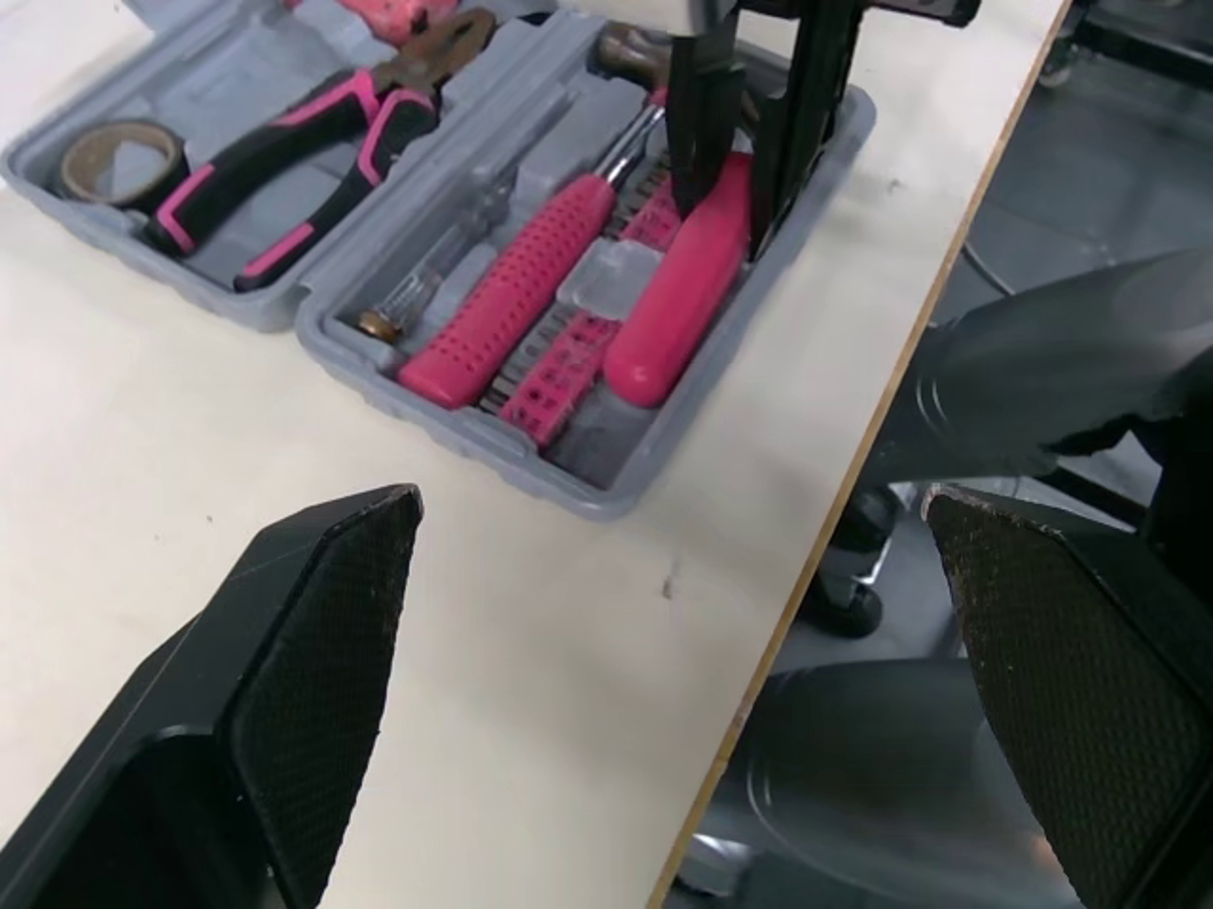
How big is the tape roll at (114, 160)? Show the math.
Actual span ≈ 4.3 cm
Opposite edges: (65, 152), (188, 174)
Apparent span = √((188 - 65)² + (174 - 152)²) = 125 px
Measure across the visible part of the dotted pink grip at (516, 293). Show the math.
Actual span ≈ 2.2 cm
Opposite edges: (489, 270), (539, 313)
Apparent span = √((539 - 489)² + (313 - 270)²) = 66 px
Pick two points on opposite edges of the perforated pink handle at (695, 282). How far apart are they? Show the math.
Actual span ≈ 2.2 cm
Opposite edges: (662, 263), (722, 298)
Apparent span = √((722 - 662)² + (298 - 263)²) = 69 px
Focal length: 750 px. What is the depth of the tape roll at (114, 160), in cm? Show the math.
Distance from the camera = focal length · actual span / apparent span = 750 · 4.3 / 125 = 25.8 cm
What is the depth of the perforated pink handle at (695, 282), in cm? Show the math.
Distance from the camera = focal length · actual span / apparent span = 750 · 2.2 / 69 = 23.9 cm
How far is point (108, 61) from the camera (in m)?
0.293
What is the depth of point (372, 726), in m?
0.083
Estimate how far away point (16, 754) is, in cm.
18.4
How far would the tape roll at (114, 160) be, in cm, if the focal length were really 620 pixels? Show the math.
Distance from the camera = focal length · actual span / apparent span = 620 · 4.3 / 125 = 21.3 cm
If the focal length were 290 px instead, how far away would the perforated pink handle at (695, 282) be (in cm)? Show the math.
Distance from the camera = focal length · actual span / apparent span = 290 · 2.2 / 69 = 9.2 cm
